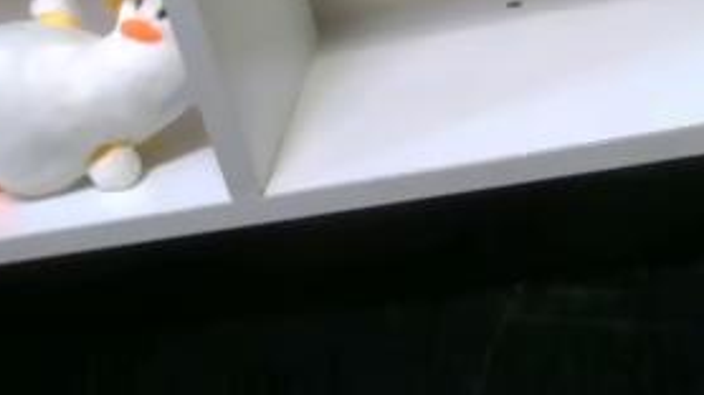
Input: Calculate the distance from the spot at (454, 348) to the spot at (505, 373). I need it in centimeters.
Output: ~2.7 cm.
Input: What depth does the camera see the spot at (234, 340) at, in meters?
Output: ~0.393 m.
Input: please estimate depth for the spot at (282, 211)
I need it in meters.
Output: ~0.327 m.
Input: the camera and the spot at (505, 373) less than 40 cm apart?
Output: Yes.
